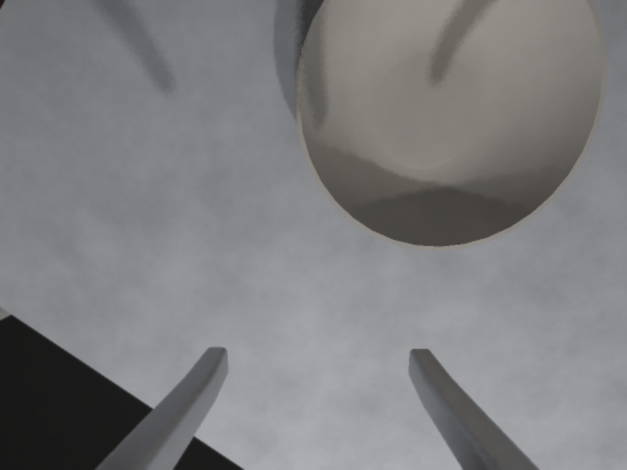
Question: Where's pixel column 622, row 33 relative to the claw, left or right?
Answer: From what I can see, right.

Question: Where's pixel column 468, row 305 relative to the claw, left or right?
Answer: From what I can see, right.

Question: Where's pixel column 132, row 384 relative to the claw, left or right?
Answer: From what I can see, left.

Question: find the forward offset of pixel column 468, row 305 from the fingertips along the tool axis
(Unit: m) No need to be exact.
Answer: 0.13 meters ahead.

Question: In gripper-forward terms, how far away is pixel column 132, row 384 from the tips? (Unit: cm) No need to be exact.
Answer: It's 13 centimeters.

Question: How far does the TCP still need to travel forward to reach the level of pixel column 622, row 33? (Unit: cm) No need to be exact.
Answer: Around 13 centimeters forward.

